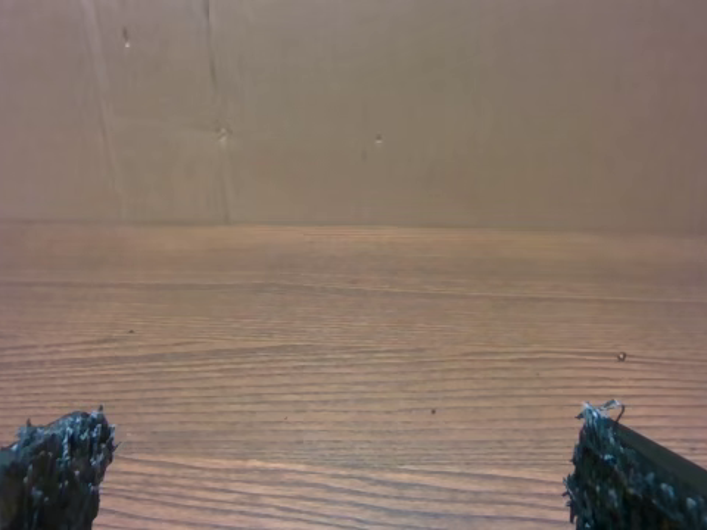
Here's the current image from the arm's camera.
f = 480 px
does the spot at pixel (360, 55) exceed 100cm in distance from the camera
No
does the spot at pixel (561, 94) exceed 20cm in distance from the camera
Yes
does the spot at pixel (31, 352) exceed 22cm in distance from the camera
Yes
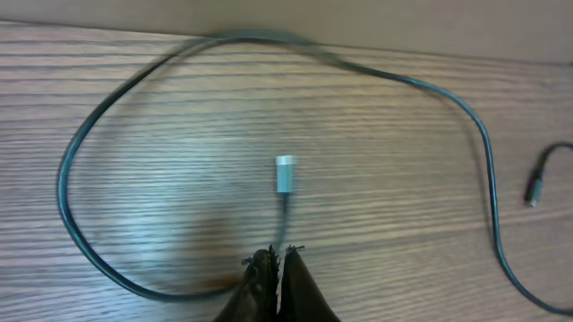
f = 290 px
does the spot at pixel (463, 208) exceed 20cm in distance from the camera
Yes
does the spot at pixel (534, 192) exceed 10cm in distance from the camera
Yes
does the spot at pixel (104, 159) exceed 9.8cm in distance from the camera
Yes
